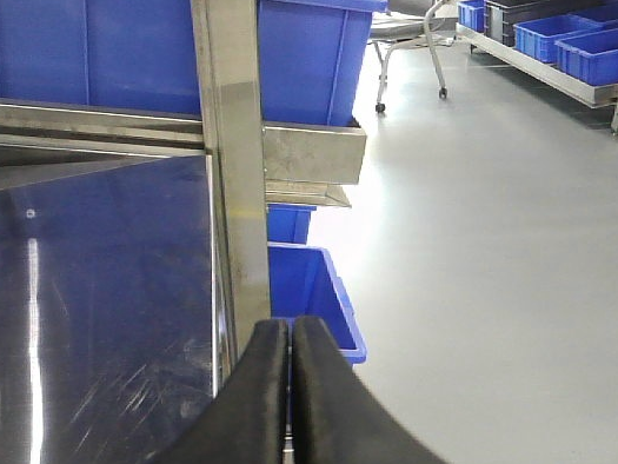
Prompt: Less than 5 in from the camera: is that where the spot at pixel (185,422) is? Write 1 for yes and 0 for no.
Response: 0

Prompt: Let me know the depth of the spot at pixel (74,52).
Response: 65.9 cm from the camera.

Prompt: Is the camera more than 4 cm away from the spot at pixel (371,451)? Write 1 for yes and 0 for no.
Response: 1

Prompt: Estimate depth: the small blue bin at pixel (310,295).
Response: I'd estimate 128.8 cm.

